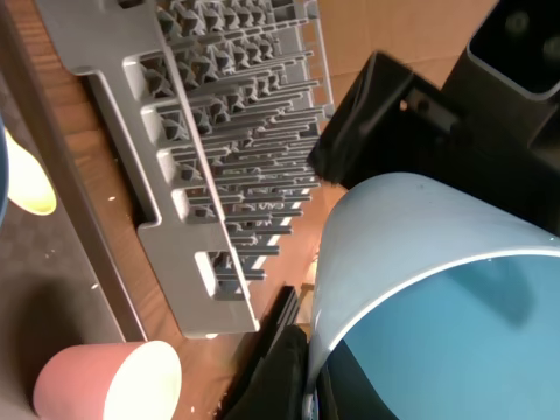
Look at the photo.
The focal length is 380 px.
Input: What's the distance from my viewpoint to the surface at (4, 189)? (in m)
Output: 0.237 m
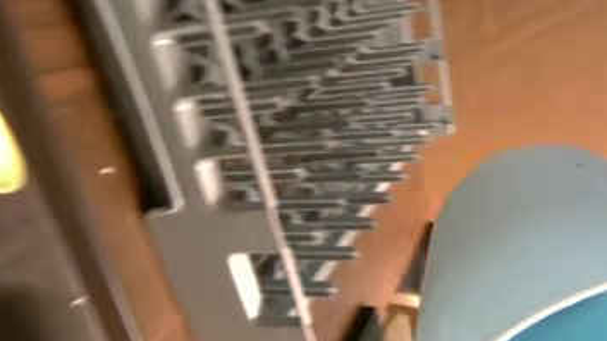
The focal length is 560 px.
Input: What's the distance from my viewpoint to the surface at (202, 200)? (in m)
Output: 0.382 m
